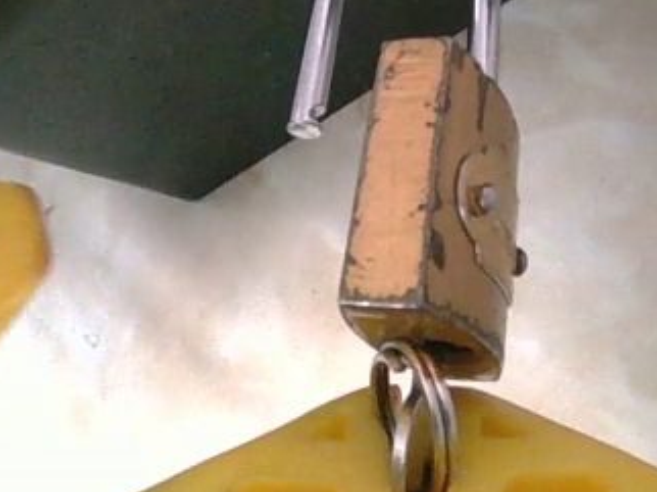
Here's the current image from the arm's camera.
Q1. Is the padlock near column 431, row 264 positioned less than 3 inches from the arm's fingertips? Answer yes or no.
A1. Yes

